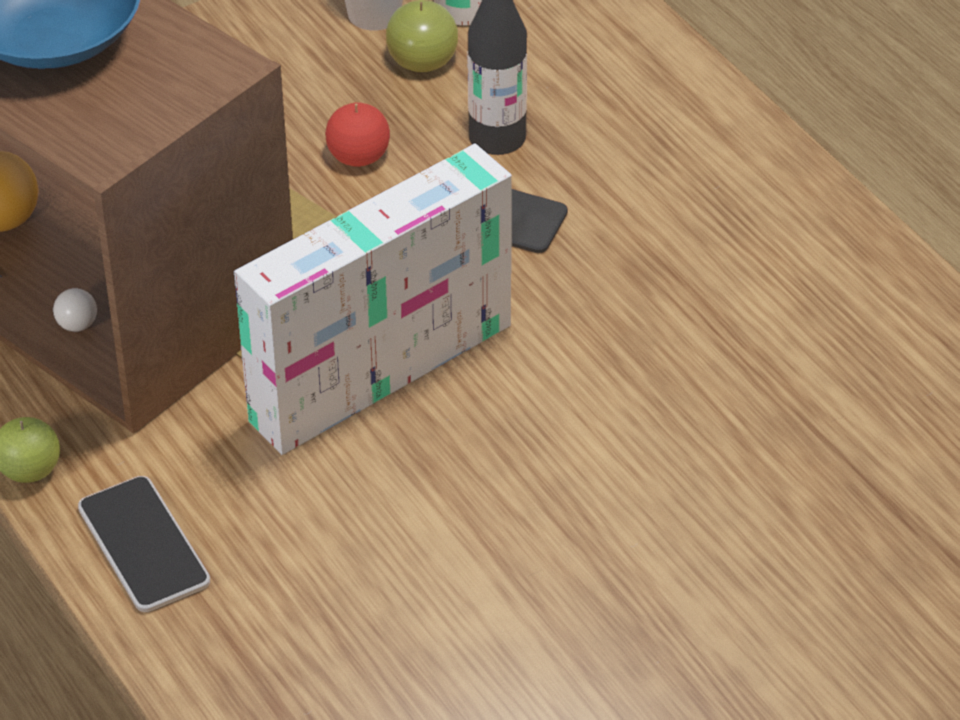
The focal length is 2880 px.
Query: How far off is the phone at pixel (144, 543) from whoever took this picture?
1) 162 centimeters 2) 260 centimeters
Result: 2
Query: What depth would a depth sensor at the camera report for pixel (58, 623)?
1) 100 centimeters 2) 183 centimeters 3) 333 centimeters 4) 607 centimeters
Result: 3
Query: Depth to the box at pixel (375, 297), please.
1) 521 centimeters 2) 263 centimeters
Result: 2
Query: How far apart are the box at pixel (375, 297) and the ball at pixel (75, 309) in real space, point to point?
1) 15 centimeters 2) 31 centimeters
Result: 2
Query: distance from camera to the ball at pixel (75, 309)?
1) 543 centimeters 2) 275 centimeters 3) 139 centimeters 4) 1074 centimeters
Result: 2
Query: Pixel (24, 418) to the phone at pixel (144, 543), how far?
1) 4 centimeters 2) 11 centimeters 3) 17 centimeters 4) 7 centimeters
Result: 3
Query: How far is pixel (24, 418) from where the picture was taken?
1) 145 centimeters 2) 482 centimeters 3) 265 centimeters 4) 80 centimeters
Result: 3
